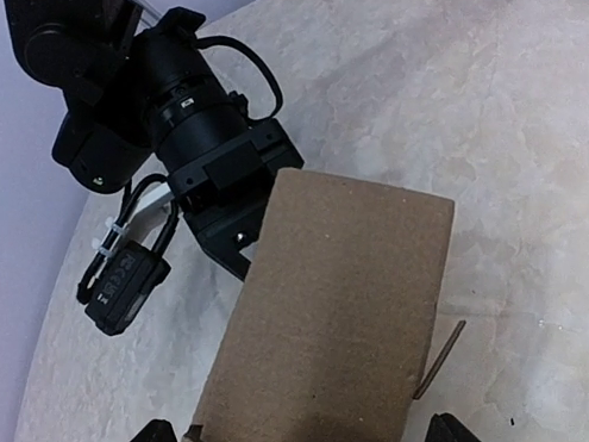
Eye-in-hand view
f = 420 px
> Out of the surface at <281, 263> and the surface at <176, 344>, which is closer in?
The surface at <281, 263>.
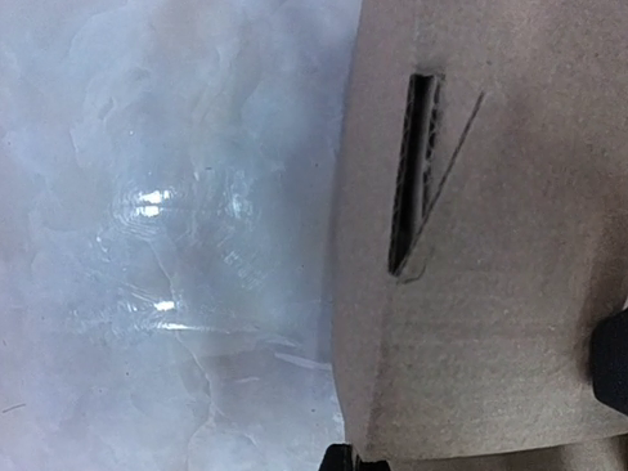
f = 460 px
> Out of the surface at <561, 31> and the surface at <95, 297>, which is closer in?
The surface at <561, 31>.
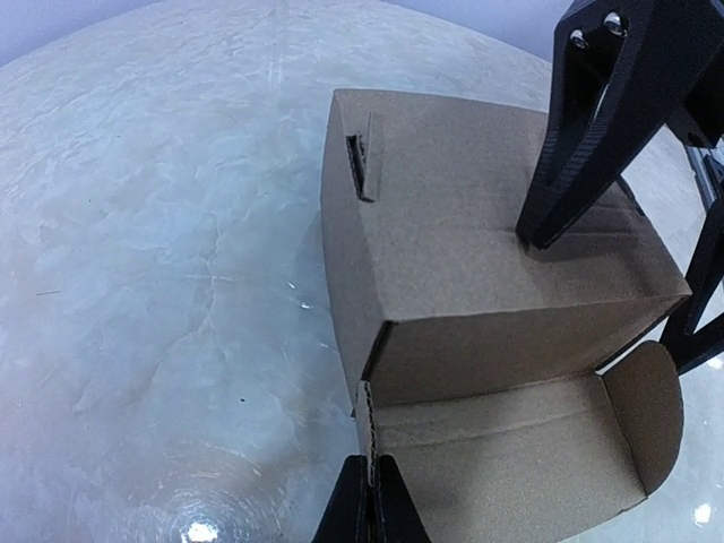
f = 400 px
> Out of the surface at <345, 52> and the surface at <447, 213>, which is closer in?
The surface at <447, 213>.
